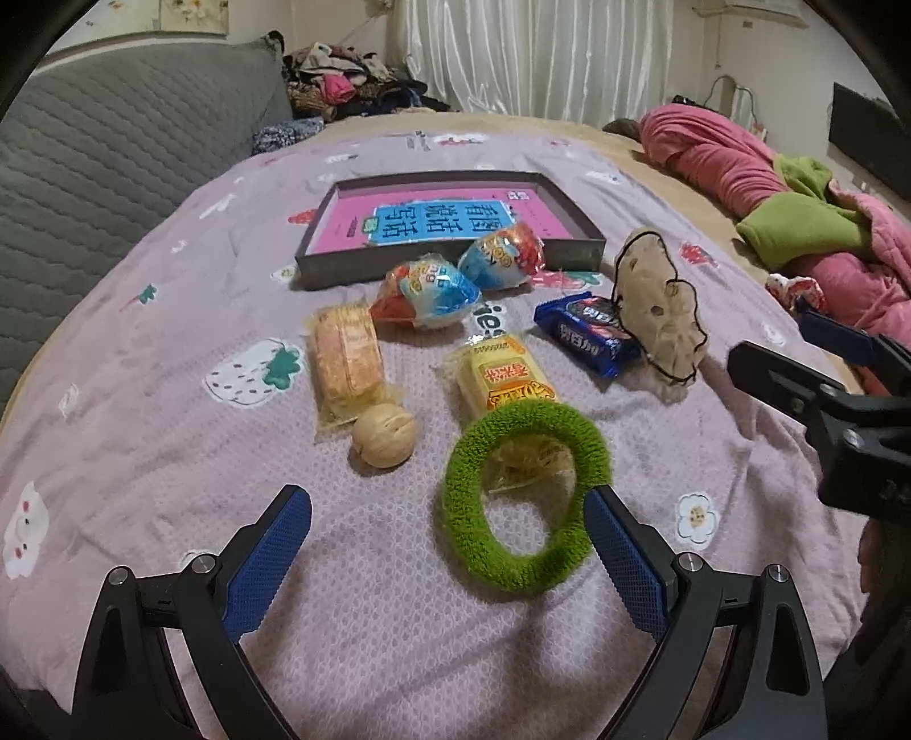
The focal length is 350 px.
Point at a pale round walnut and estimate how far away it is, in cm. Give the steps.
Position in the image: (382, 434)
Opposite edges: (370, 465), (399, 407)
Apparent size = √((399 − 370)² + (465 − 407)²) = 65 px
Real size ≈ 3.4 cm
Distance from the camera = focal length × real size / apparent size = 350 × 3.4 / 65 = 18.3 cm
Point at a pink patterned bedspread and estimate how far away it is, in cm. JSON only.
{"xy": [170, 455], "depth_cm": 17.3}
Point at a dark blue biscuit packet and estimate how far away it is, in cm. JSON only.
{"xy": [586, 333], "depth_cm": 21.3}
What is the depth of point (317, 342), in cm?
21.3
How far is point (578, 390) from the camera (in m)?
0.21
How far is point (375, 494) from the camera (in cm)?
16.8
